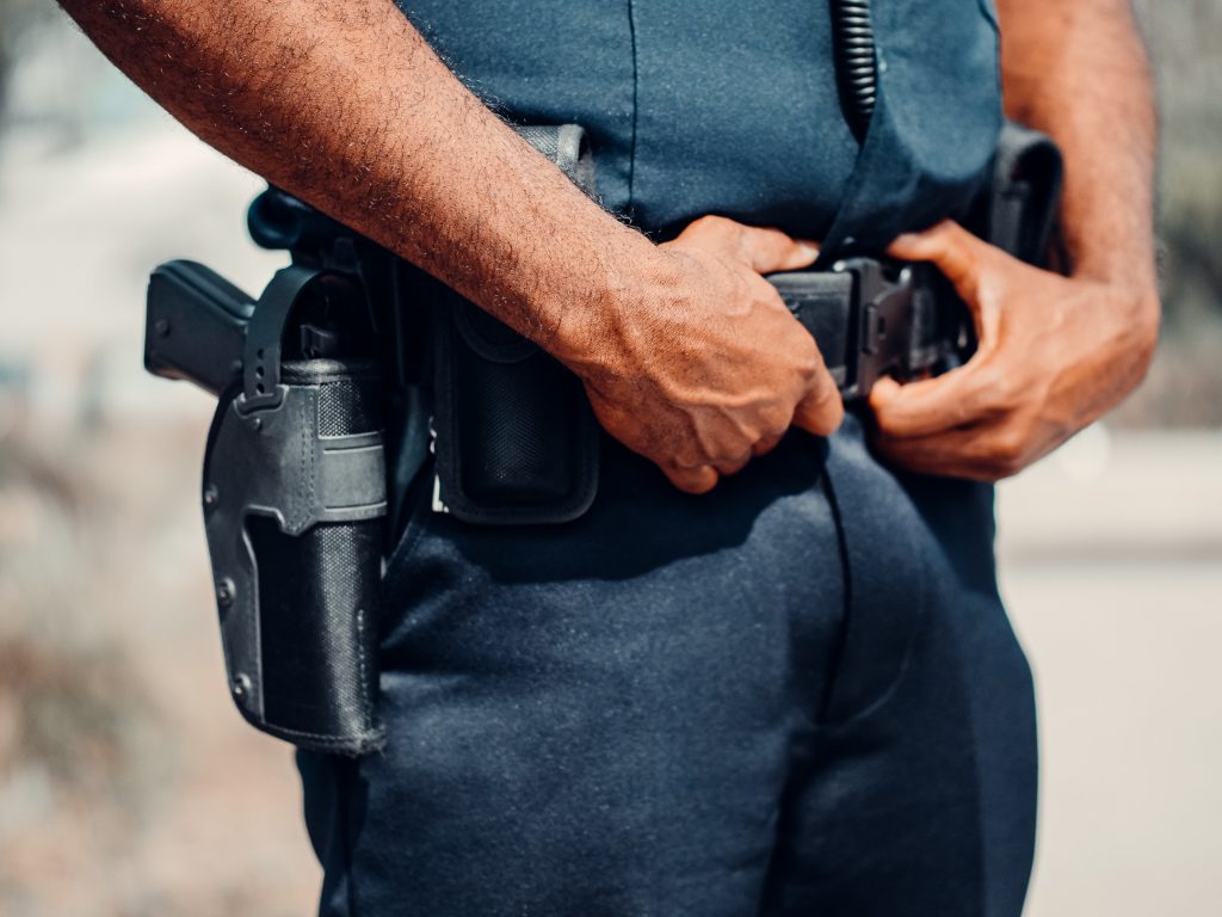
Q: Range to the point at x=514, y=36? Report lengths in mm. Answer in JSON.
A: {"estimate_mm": 810}
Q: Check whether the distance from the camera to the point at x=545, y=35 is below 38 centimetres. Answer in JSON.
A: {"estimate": false}
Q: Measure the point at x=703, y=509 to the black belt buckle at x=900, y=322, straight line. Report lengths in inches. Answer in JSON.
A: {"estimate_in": 5.4}
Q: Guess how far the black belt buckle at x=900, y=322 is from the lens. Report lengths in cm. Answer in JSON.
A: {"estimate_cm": 90.5}
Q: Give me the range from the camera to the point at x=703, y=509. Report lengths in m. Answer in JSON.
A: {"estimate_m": 0.841}
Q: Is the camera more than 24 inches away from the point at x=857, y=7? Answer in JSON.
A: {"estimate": true}
